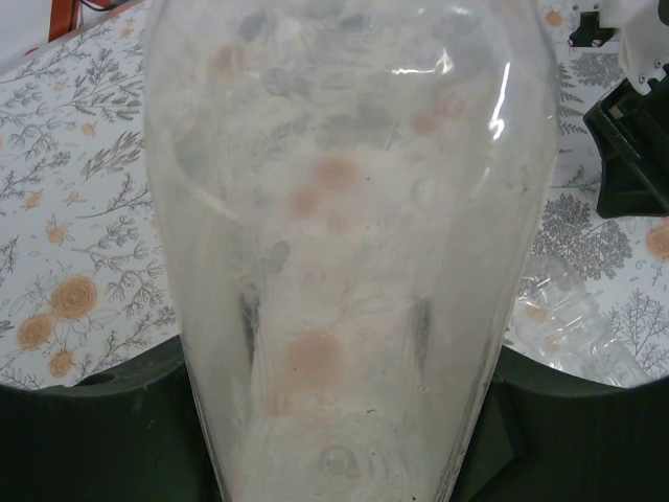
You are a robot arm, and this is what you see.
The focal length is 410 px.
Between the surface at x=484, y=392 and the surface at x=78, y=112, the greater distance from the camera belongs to the surface at x=78, y=112.
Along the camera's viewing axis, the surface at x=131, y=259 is 371 mm out.
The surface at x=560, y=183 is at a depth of 394 mm.
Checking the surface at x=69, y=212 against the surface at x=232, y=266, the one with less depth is the surface at x=232, y=266.
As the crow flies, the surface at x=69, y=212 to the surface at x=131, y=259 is 82 mm.
